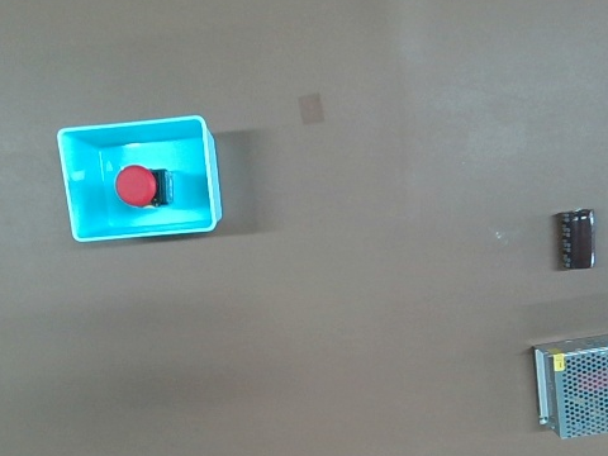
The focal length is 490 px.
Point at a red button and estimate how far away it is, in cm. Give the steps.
Position in the image: (134, 180)
Edge pixels: (115, 185), (156, 185)
Size in pixels = 156 - 115 = 41 px
True size: about 3.9 cm
Distance = focal length * true size / size in pixels = 490 * 3.9 / 41 = 46.6 cm
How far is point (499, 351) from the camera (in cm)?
56.1
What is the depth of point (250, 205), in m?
0.541
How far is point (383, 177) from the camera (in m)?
0.530
